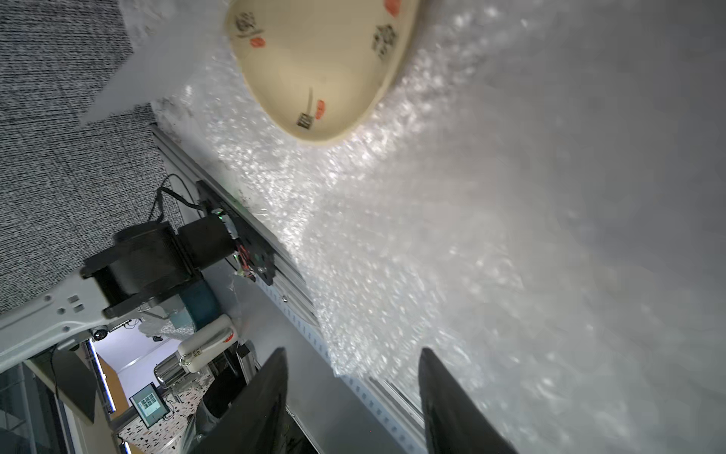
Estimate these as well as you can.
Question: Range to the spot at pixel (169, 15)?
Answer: In this image, the depth of the spot at pixel (169, 15) is roughly 27.2 cm.

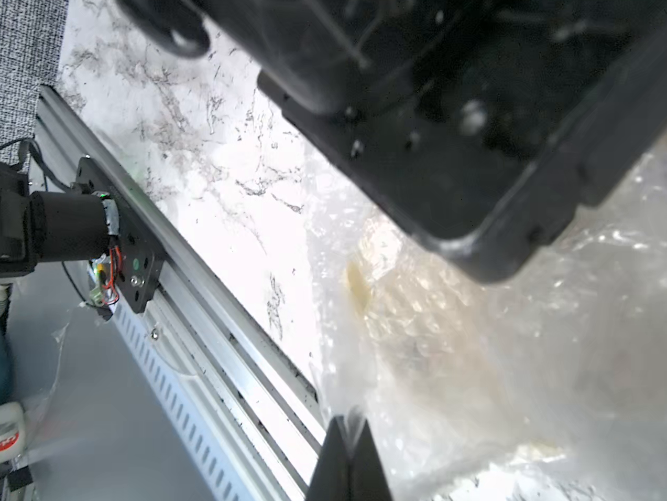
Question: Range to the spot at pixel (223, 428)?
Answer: In this image, the depth of the spot at pixel (223, 428) is roughly 27.9 cm.

